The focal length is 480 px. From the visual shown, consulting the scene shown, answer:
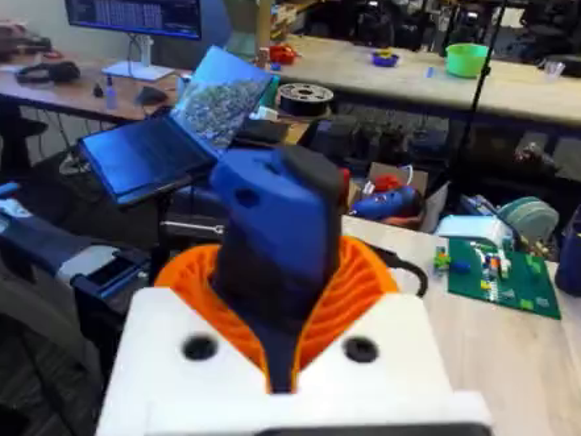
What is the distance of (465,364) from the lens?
0.64 meters

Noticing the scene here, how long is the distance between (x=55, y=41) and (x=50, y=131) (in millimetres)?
509

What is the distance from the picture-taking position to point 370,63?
2452 mm

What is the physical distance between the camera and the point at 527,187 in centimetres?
218.4

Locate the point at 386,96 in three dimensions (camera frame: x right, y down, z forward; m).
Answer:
(0.411, -0.522, 2.093)

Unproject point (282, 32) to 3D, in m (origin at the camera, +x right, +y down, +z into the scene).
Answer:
(-0.046, -1.042, 2.691)

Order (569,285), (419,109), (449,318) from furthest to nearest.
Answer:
(419,109)
(569,285)
(449,318)

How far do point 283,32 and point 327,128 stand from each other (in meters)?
0.59

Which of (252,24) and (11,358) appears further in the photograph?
(252,24)

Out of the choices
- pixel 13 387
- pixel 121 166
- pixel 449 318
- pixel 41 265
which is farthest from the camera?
pixel 13 387

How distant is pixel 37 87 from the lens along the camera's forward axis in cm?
173.5

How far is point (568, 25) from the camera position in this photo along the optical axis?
6.16 meters

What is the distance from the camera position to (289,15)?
108.97 inches

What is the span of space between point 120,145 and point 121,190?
0.21 metres

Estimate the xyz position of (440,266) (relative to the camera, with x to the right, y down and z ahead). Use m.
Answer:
(0.243, 0.079, 0.798)

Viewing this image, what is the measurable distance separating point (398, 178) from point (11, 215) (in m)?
0.96

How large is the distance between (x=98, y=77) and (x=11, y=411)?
1.25 metres

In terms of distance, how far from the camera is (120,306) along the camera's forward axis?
374mm

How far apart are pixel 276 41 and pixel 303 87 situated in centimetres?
101.7

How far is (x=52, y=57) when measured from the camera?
209.3 cm

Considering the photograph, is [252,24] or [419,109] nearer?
[419,109]

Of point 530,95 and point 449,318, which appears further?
point 530,95

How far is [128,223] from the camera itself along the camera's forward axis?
236.9cm
